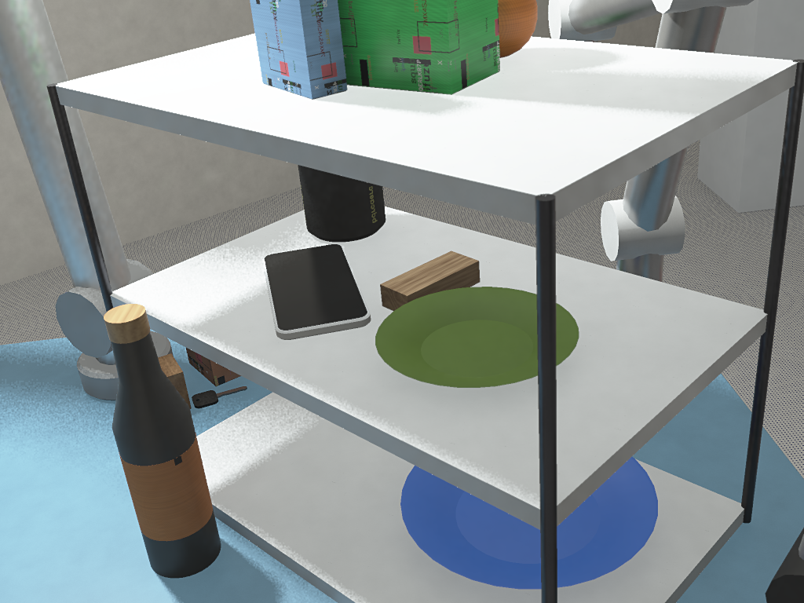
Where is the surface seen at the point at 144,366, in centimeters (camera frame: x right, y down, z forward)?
(-19.1, 4.8, 66.4)

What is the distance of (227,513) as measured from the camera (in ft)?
2.561

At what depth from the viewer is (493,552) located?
707mm

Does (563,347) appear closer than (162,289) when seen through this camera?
Yes

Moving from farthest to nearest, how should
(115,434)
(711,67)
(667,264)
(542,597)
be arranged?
(667,264) > (115,434) > (711,67) > (542,597)

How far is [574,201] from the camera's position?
41.7 cm

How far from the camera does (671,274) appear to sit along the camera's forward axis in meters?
2.932

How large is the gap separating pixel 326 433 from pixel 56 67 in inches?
17.39

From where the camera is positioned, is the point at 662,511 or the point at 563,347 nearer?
the point at 563,347

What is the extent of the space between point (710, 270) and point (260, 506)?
244.5 cm

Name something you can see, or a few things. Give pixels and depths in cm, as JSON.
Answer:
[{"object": "plate", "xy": [470, 337], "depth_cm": 64.8}, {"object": "block", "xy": [430, 279], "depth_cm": 70.2}]

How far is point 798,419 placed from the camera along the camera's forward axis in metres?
2.190

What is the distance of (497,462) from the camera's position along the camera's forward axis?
52.4 cm

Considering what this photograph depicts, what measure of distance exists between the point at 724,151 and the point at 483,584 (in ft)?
9.953

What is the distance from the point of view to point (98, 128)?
3.342 meters

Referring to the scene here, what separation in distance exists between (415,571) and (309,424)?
9.17 inches

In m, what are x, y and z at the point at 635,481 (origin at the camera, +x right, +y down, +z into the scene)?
(0.194, 0.150, 0.746)

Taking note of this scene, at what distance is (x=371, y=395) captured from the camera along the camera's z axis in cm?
59.8
